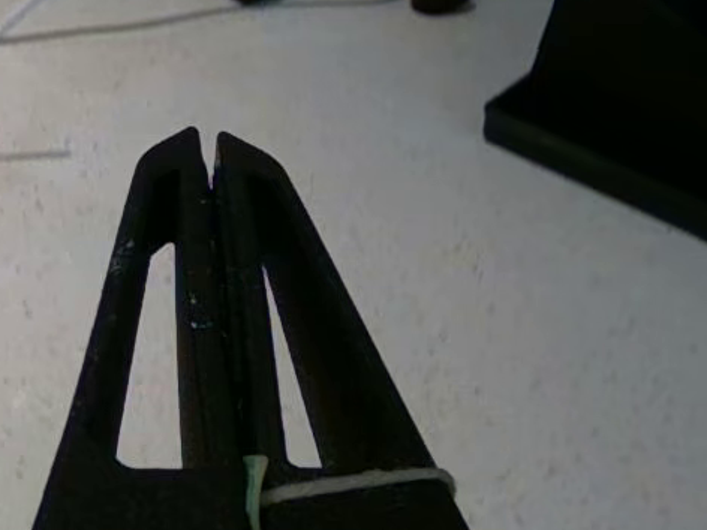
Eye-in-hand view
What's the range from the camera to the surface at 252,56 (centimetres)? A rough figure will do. Roughly 53 cm from the viewpoint.
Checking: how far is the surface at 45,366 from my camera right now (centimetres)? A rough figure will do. 35 cm or so.
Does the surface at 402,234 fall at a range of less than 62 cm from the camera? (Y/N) Y
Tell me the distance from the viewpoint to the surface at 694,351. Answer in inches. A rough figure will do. Around 16 in.
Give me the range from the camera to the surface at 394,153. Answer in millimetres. It's about 486 mm away.
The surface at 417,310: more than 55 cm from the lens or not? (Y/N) N
